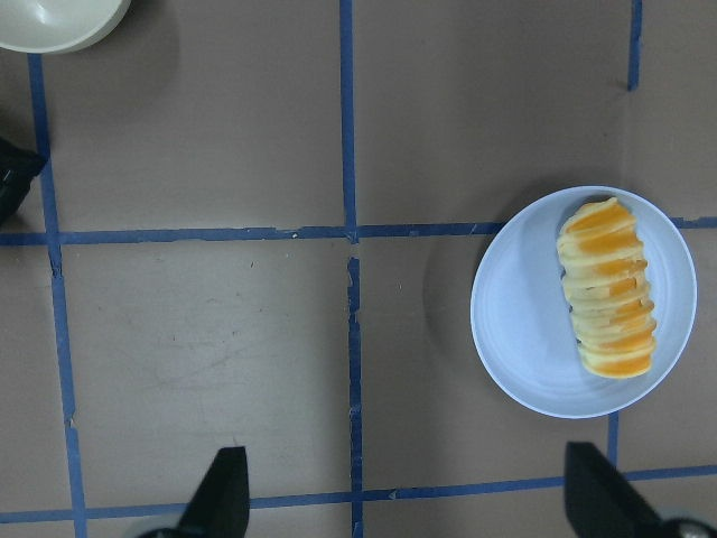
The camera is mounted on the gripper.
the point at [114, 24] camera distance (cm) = 37.0
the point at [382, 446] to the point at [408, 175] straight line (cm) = 24.3
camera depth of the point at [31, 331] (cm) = 42.5
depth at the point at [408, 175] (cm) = 43.0
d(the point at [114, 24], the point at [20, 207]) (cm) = 15.9
